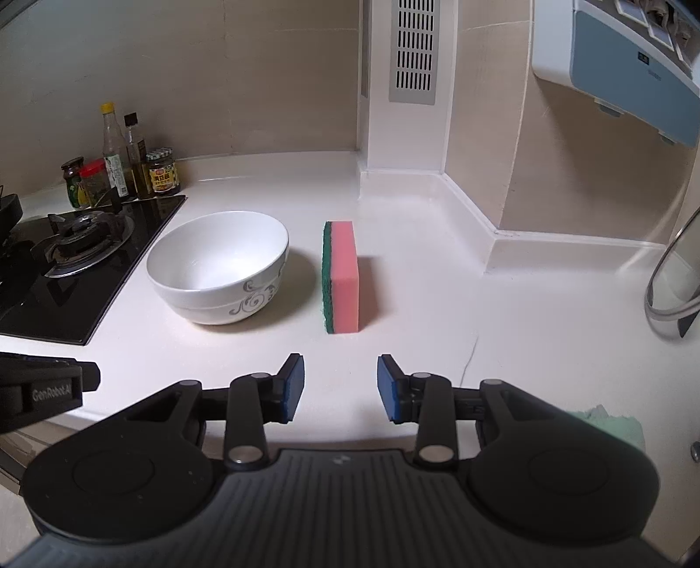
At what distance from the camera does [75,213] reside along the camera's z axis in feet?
1.918

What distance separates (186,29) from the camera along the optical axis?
18.77 inches

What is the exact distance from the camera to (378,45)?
0.431 m

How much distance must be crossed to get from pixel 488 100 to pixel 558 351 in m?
0.339

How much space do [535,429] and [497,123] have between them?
415mm

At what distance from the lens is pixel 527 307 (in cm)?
36.0

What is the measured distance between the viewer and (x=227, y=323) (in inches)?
12.33

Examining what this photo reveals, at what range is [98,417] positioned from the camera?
0.746 ft

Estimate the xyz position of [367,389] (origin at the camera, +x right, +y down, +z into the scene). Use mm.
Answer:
(25, 95, 277)

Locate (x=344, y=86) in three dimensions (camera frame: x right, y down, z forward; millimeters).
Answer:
(10, -405, 595)

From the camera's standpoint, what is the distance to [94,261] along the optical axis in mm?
416

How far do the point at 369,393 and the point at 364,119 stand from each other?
1.628 feet

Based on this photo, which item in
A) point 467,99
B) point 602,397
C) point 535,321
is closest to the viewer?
point 602,397

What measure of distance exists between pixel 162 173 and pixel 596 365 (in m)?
0.811

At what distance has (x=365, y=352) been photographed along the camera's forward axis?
311 millimetres

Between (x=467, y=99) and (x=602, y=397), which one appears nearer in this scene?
(x=602, y=397)

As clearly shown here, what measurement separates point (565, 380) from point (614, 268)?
1.023 feet

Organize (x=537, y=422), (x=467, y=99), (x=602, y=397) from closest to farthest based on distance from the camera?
(x=537, y=422), (x=602, y=397), (x=467, y=99)

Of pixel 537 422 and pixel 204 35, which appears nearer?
pixel 537 422

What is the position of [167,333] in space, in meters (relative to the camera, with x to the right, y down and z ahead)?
(-0.189, 0.057, 0.320)

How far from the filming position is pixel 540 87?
0.271 meters

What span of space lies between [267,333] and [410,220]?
1.046 ft

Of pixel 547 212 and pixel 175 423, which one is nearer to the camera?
pixel 175 423
